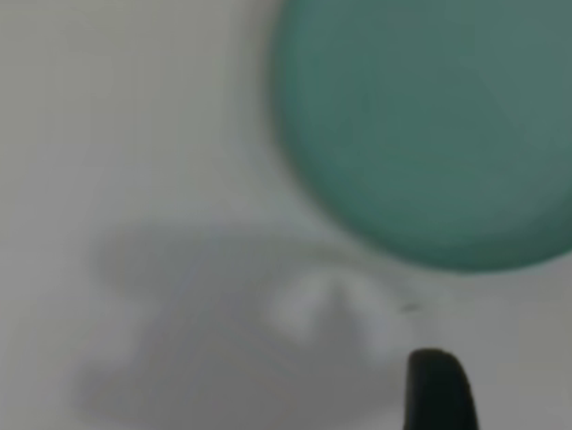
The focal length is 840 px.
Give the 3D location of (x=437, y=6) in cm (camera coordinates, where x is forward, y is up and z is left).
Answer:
(43.0, 10.7, -7.8)

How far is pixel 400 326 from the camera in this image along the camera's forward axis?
1.371 ft

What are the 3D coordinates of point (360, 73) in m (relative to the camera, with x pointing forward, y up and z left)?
(0.426, 0.072, -0.038)

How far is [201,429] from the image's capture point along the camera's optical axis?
16.16 inches

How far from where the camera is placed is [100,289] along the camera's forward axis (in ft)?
1.36

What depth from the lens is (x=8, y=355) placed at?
1.345ft

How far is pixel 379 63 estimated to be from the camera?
1.400 feet

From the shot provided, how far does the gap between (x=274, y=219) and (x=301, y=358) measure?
7.0 cm

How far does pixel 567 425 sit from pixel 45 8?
333 millimetres

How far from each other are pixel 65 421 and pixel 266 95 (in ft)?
0.61

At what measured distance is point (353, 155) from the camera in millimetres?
422

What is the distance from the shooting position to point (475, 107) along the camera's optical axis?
1.400ft

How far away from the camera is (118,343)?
412 millimetres

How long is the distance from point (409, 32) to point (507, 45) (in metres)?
0.05

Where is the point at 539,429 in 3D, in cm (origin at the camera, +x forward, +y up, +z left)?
(41.7, -10.7, -12.7)

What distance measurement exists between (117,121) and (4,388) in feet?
0.46

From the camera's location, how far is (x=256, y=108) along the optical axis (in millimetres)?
424

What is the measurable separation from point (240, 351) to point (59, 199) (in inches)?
4.58
